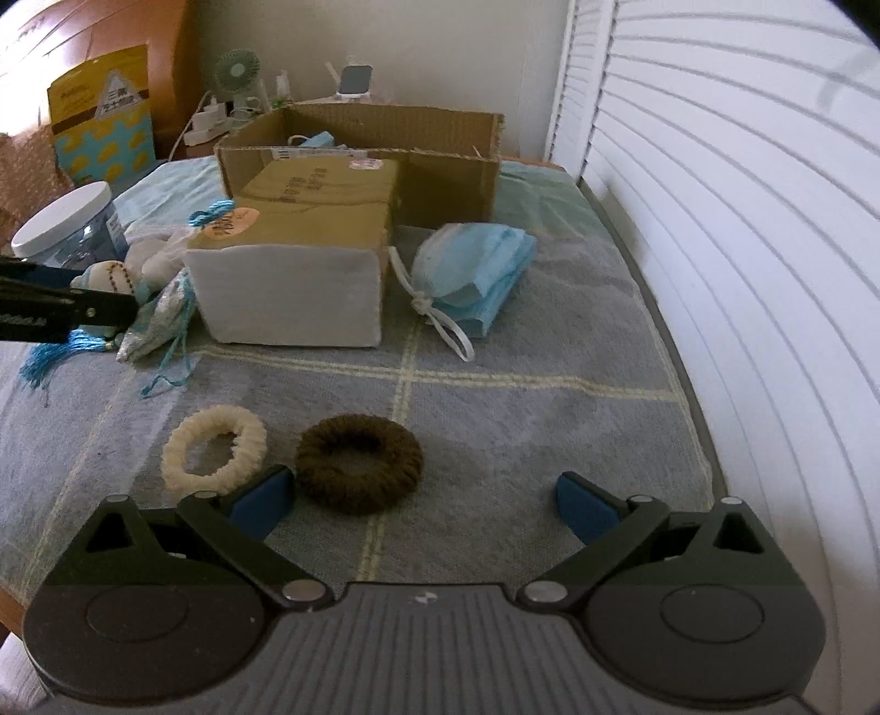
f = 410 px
Query: If you kept only the pixel columns with index below width / 2, would the cardboard box at pixel <291, 267> still be visible?
Result: Yes
Query: Suppose the planner mirrors the frame horizontally. Which side, right or left, holds the cardboard box at pixel <291, 267>?
Result: Right
